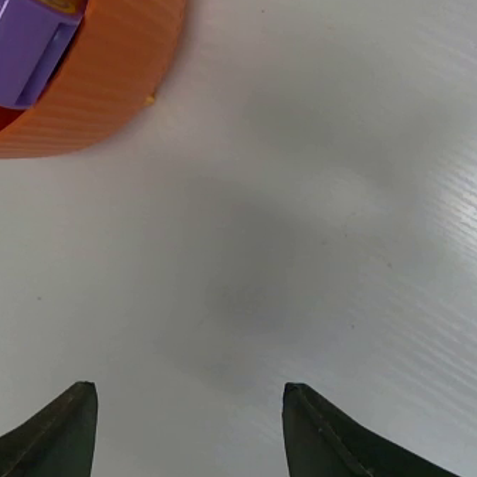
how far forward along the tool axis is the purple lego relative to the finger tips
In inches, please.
3.1 inches
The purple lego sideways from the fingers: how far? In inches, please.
left by 1.6 inches
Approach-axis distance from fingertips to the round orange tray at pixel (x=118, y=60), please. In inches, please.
4.6 inches
